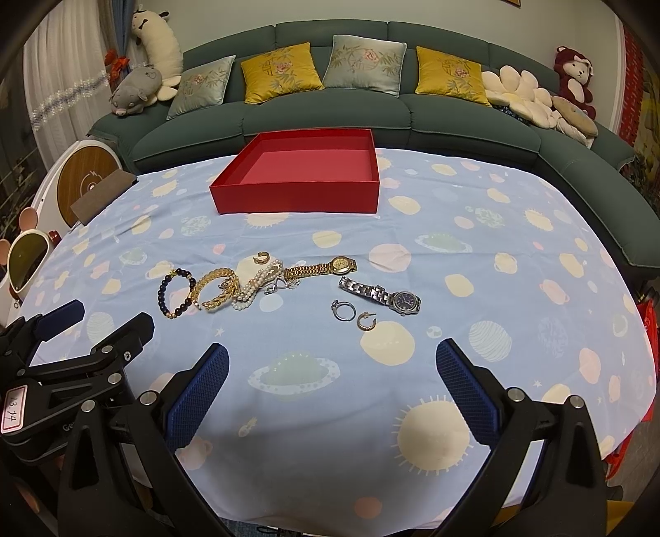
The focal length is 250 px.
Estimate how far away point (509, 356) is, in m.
0.187
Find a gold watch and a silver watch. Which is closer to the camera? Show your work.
Gold watch: at (340, 265), depth ≈ 27.3 cm
Silver watch: at (404, 302), depth ≈ 23.5 cm
Comparison: 23.5 < 27.3
Closer: silver watch
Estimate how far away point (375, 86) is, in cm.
105.4
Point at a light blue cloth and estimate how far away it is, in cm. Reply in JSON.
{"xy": [324, 433], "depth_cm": 16.1}
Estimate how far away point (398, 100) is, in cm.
92.9
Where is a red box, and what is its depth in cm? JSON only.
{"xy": [305, 170], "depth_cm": 43.6}
